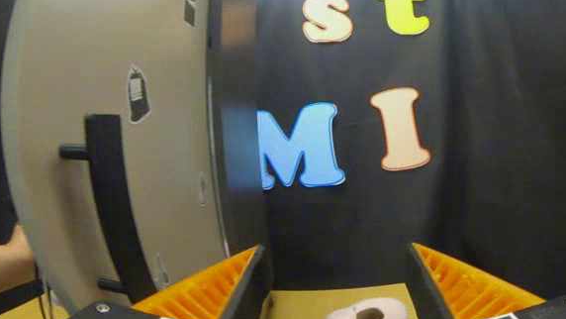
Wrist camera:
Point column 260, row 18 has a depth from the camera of 104cm.
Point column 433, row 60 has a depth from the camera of 98cm.
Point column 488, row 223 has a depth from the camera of 84cm.
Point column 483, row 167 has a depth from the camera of 86cm.
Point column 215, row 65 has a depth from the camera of 44cm.
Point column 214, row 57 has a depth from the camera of 44cm.
